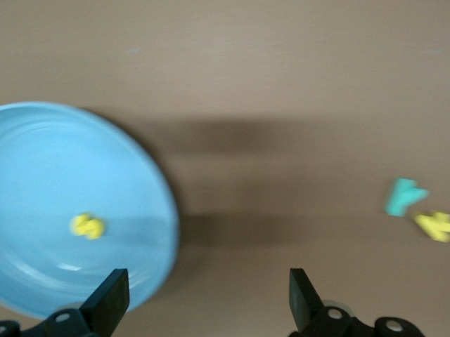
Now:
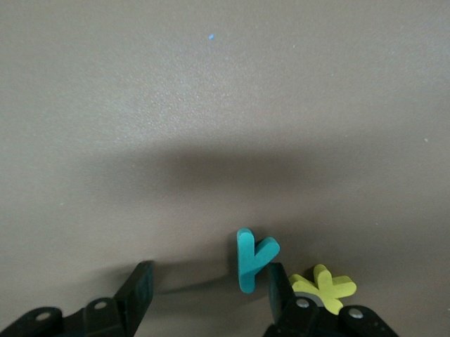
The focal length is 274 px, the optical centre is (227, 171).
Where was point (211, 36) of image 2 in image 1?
[438, 48]
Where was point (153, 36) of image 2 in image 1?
[402, 39]
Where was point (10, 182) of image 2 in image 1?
[279, 112]
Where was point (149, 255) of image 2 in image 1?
[343, 179]
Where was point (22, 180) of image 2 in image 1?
[286, 113]
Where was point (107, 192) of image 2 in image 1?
[334, 133]
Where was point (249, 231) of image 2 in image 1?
[411, 179]
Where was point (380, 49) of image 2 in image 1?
out of view
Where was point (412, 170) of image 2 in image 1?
out of view
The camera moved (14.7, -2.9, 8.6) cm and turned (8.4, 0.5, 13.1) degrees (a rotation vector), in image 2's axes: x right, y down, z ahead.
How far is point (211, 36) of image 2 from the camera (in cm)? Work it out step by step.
Same point in image 1: (438, 48)
Lens distortion: small
Without the rotation = (438, 48) rotated by (-8.4, -0.5, -13.1) degrees = (395, 54)
Disparity in x = 395 - 211 = 184 px
Pixels from centre = 395 - 227 = 168 px
Depth = (focal length × move right - pixels from centre × move ahead) / disparity = (274 × 14.7 - 168 × 8.6) / 184 = (4027.8 - 1444.8) / 184 = 2583 / 184 = 14.0 cm
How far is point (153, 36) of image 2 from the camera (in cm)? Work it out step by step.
Same point in image 1: (402, 39)
Lens distortion: small
Without the rotation = (402, 39) rotated by (-8.4, -0.5, -13.1) degrees = (360, 53)
Disparity in x = 360 - 153 = 207 px
Pixels from centre = 360 - 227 = 133 px
Depth = (focal length × move right - pixels from centre × move ahead) / disparity = (274 × 14.7 - 133 × 8.6) / 207 = (4027.8 - 1143.8) / 207 = 2884 / 207 = 13.9 cm
